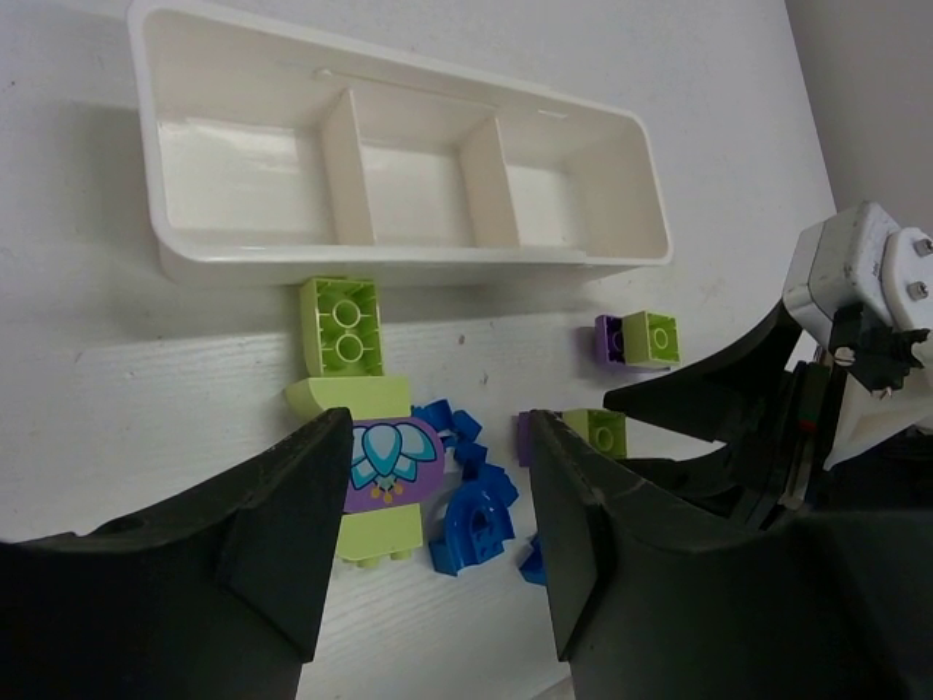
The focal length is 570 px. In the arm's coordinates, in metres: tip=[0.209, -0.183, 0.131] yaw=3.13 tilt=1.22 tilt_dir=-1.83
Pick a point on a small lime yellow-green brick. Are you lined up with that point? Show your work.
Small lime yellow-green brick: at (371, 535)
Where the gripper would land if lowered vertically: (294, 455)
Error right in the picture: about 0.026 m
Error up in the picture: about -0.034 m
Picture right, in the arm's axes = (cos(yaw), sin(yaw)) = (cos(3.13), sin(3.13)) = (-1.000, 0.012)
Picture up, in the arm's axes = (-sin(yaw), cos(yaw)) = (-0.012, -1.000)
Move = error right * picture right + error up * picture up = 0.026 * (-1.000, 0.012) + (-0.034) * (-0.012, -1.000) = (-0.026, 0.034) m
New position = tip + move = (0.209, -0.183) + (-0.026, 0.034) = (0.183, -0.149) m
Length of the move = sqrt((-0.026)^2 + 0.034^2) = 0.043 m
Lined up (within 0.02 m)? 0.043 >= 0.02, so no
